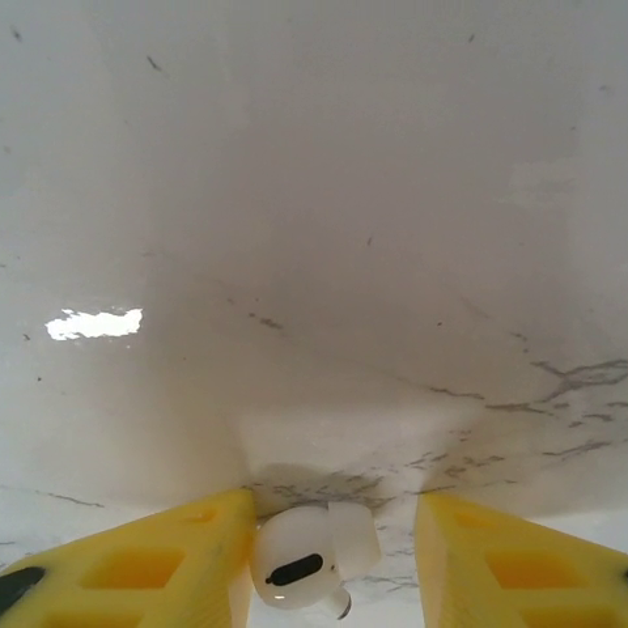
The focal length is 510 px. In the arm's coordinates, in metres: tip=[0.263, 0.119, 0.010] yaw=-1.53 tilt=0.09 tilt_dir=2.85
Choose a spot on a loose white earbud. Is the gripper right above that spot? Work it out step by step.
Loose white earbud: at (309, 556)
Spot straight below the gripper: (341, 508)
Gap right in the picture ≈ -0.005 m
Gap up in the picture ≈ 0.002 m
Picture right, in the arm's axes = (cos(yaw), sin(yaw)) = (cos(-1.53), sin(-1.53)) = (0.041, -0.999)
Picture up, in the arm's axes = (-sin(yaw), cos(yaw)) = (0.999, 0.041)
Move = gap right × picture right + gap up × picture up = -0.005 × (0.041, -0.999) + 0.002 × (0.999, 0.041) = (0.002, 0.005) m
Goal = tip + move = (0.263, 0.119) + (0.002, 0.005) = (0.265, 0.124) m
Distance to move = √(0.002² + 0.005²) = 0.005 m
Lined up (within 0.02 m)? 0.005 < 0.02, so yes
